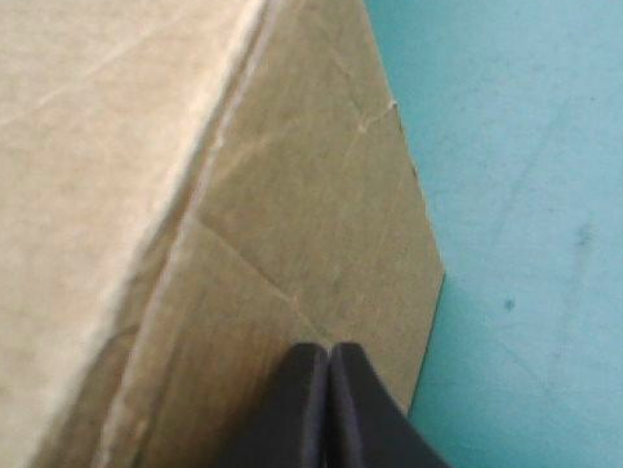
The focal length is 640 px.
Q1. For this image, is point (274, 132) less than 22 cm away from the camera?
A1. Yes

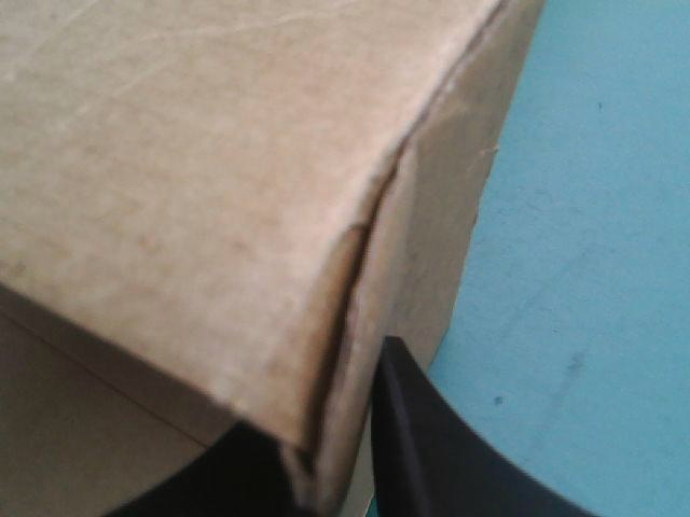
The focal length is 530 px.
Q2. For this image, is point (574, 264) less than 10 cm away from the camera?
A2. No

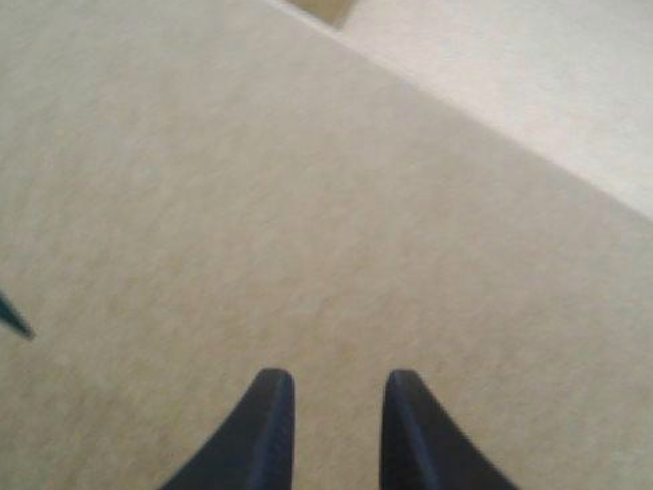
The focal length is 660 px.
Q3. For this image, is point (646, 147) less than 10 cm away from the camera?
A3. No

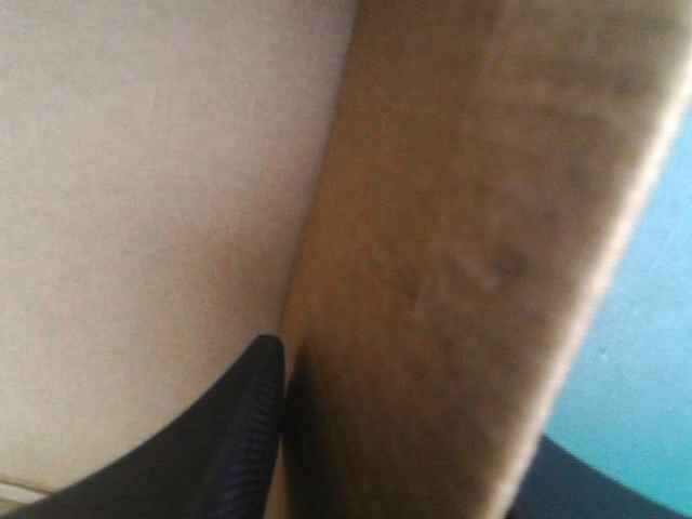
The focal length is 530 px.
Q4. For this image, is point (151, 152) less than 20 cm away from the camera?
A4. Yes

